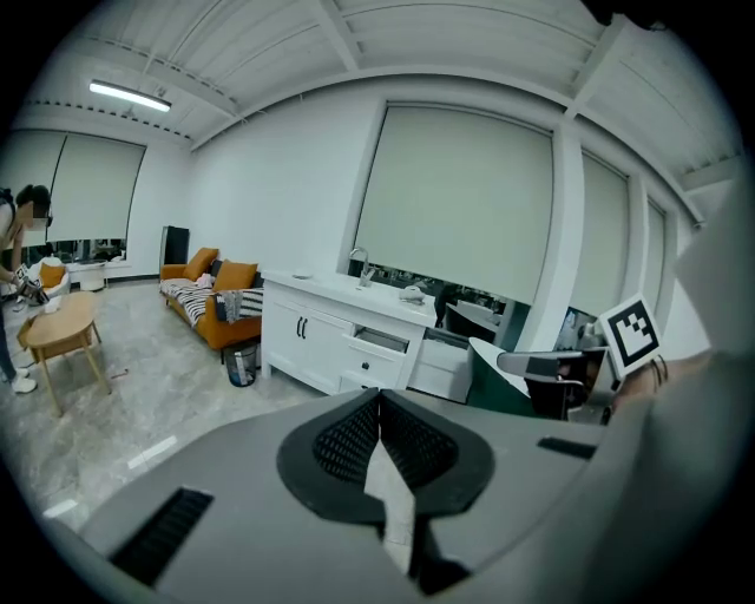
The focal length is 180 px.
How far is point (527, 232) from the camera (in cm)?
110.7
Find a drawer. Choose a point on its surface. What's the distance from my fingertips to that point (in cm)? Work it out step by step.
Where the fingertips would meet: at (389, 384), depth ≈ 11.0 cm
Drawer: at (379, 363), depth ≈ 74.6 cm
Forward = object depth - fingertip depth = 74.6 - 11.0 = 63.6 cm
Right of the fingertips ≈ 0.2 cm
Down from the fingertips ≈ 21.2 cm
Distance = √(forward² + right² + down²) = √(63.6² + 0.2² + 21.2²) = 67.0 cm
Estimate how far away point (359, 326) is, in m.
0.952
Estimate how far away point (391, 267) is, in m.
1.459
